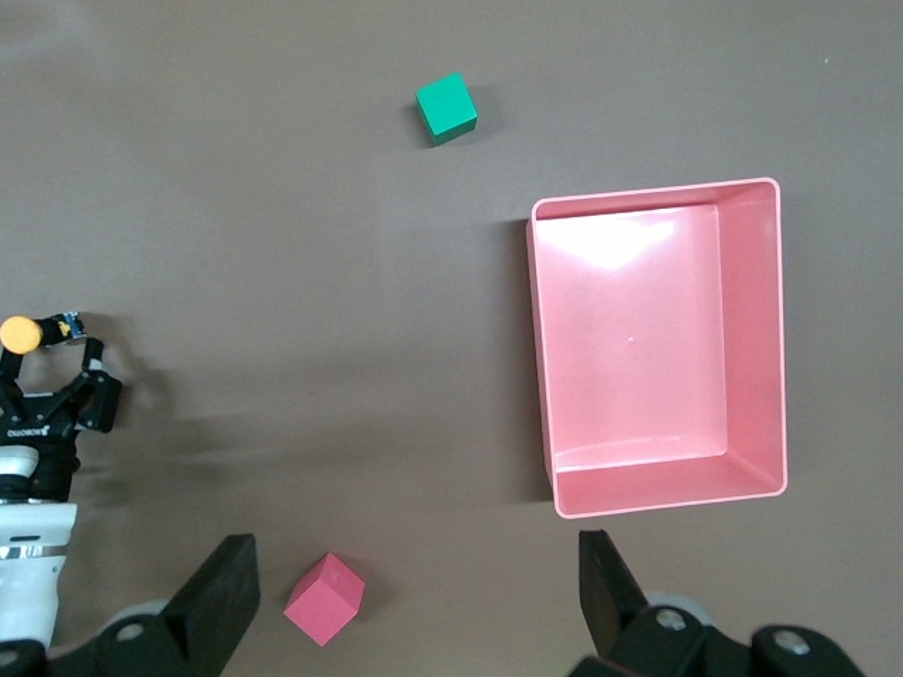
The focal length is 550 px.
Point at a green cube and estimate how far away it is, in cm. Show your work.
Pixel: (443, 102)
Endpoints: (424, 118), (470, 98)
Size in the image = sqrt((470 - 424)^2 + (118 - 98)^2) = 50 px
Real size: about 5.1 cm
Distance from the camera = focal length * real size / size in the image = 550 * 5.1 / 50 = 56.1 cm
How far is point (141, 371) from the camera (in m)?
0.626
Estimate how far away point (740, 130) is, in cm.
60.3
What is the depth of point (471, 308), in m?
0.625
